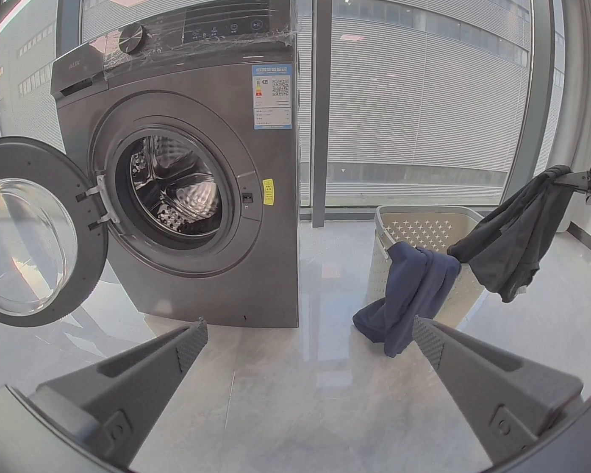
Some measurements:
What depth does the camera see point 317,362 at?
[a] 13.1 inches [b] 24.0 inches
b
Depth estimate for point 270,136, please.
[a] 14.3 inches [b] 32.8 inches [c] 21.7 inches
a
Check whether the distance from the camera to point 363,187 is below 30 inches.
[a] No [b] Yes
a
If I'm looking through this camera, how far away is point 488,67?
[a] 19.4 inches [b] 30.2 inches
b
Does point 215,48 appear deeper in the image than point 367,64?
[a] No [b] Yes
a
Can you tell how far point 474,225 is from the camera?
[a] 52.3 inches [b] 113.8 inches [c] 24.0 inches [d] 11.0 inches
c
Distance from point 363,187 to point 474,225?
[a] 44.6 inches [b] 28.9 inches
b
